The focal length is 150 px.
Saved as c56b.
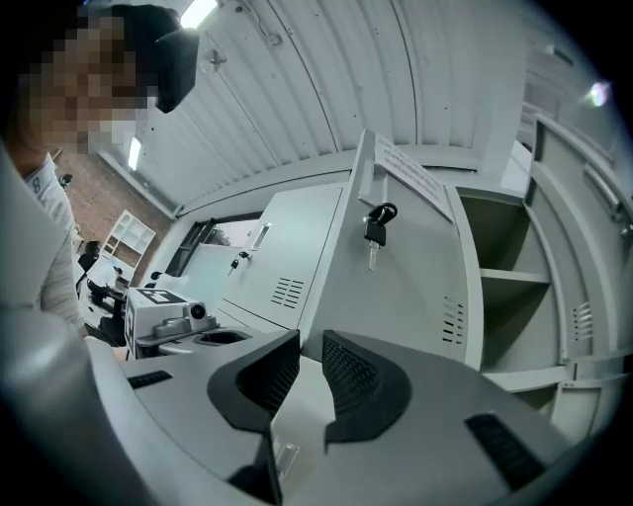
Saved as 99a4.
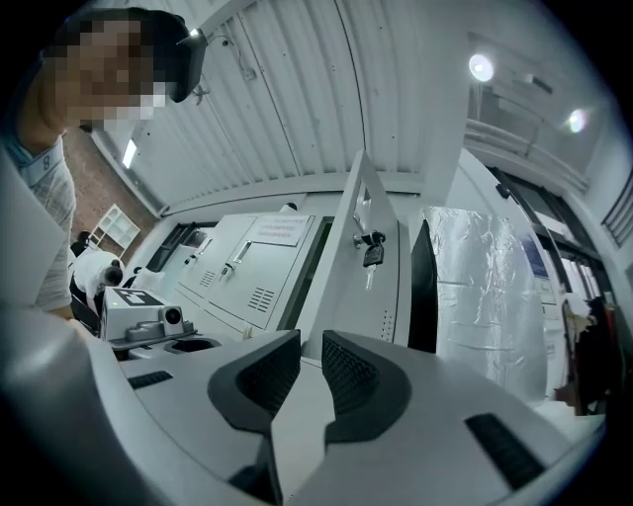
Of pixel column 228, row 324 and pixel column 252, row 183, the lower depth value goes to pixel column 228, row 324.
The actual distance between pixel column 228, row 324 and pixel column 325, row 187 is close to 138.9 cm.
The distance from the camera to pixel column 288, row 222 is 56.1 cm.
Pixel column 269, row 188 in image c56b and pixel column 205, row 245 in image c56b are 162.5 cm apart.
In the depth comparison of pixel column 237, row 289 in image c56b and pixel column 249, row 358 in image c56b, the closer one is pixel column 249, row 358 in image c56b.
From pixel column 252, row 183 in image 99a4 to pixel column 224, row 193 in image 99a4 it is 61.9 cm.
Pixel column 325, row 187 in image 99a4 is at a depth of 138.0 cm.
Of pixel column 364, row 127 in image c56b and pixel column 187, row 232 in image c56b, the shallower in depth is pixel column 364, row 127 in image c56b.
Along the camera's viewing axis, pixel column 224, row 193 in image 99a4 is 204.1 cm out.
